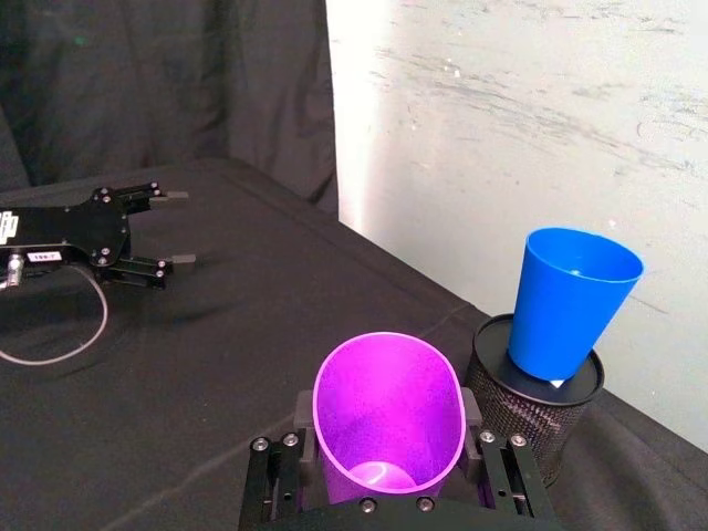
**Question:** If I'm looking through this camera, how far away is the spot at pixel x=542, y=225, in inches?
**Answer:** 27

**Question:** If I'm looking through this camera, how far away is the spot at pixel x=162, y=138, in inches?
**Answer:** 31

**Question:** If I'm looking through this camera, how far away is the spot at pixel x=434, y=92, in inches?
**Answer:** 31

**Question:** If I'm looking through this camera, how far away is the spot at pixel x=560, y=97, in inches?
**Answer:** 24

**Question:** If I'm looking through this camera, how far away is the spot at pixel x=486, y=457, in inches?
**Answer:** 5

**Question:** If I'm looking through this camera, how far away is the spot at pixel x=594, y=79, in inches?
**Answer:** 22

